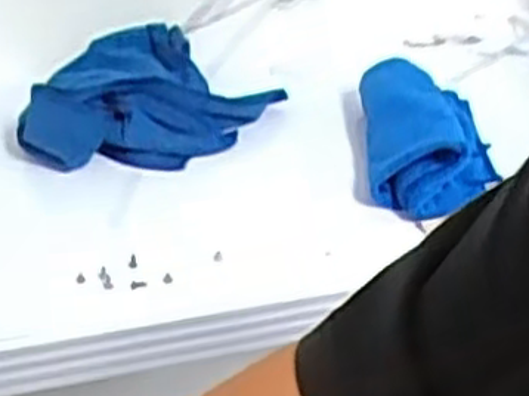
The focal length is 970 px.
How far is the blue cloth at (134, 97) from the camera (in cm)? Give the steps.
Opposite edges: (29, 99), (286, 94)
Physical span ≈ 25.5 cm
Span in pixels = sqrt((286 - 29)^2 + (99 - 94)^2) = 257 px
Distance = focal length * physical span / span in pixels = 970 * 25.5 / 257 = 96.2 cm
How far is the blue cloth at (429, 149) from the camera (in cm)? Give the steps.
Opposite edges: (411, 62), (411, 220)
Physical span ≈ 14.8 cm
Span in pixels = 220 - 62 = 158 px
Distance = focal length * physical span / span in pixels = 970 * 14.8 / 158 = 90.9 cm
